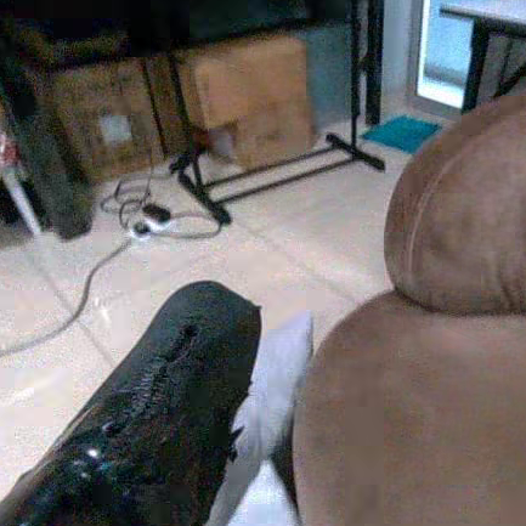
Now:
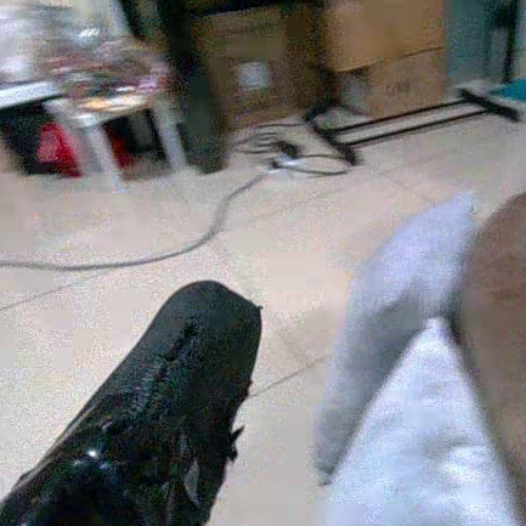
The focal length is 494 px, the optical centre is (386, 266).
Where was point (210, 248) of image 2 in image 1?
[76, 332]
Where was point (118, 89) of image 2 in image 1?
out of view
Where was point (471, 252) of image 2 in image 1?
[302, 385]
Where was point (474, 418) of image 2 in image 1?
out of view
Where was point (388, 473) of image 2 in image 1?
out of view
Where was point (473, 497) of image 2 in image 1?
out of view
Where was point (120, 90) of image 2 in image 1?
out of view
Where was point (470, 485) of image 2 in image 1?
out of view
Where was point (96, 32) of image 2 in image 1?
out of view
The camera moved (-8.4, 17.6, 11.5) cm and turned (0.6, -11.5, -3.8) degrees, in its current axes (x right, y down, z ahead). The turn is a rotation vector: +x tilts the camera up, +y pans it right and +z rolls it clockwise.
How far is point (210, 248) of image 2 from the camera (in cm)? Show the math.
In image 1: (76, 332)
Lens distortion: small
Without the rotation = (76, 332) rotated by (-0.6, 11.5, 3.8) degrees = (197, 315)
Shift in y = 315 - 248 = 67 px
Pixels from centre = 315 - 266 = 49 px
Depth = (focal length * move down - pixels from centre * move ahead) / shift = (494 * 17.6 - 49 * 11.5) / 67 = (8694.4 - 563.5) / 67 = 8130.9 / 67 = 121.4 cm
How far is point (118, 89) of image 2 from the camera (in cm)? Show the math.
In image 1: out of view, so can't triangulate
Depth ~ 135.9 cm
